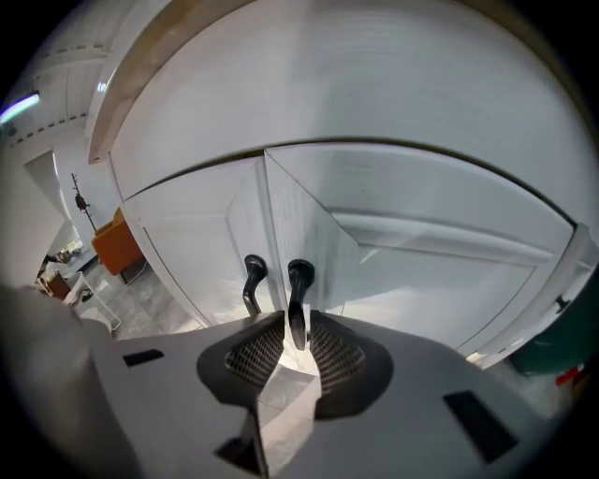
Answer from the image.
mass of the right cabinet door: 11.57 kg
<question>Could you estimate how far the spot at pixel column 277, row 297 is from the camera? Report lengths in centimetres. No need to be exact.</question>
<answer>Roughly 13 centimeters</answer>
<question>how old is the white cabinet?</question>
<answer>can't tell from the photo</answer>
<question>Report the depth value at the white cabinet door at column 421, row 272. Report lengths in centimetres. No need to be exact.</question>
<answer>Roughly 7 centimeters</answer>
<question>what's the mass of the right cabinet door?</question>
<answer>11.57 kg</answer>
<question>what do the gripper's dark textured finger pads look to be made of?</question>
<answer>They look like black rubber or a similar flexible plastic.</answer>
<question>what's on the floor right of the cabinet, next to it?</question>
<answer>a dark green object</answer>
